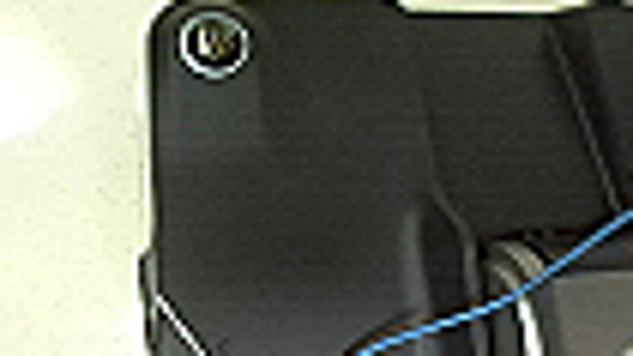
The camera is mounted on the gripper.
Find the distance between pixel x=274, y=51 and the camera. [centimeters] It's 45.2 cm away.
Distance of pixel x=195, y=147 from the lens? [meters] Maybe 0.429 m.
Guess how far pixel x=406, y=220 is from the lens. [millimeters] It's 416 mm away.
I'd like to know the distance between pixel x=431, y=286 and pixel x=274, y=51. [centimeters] Somewhere around 22.5 cm.
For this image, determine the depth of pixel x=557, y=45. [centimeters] That's 54.5 cm.
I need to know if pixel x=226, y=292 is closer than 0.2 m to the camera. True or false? False
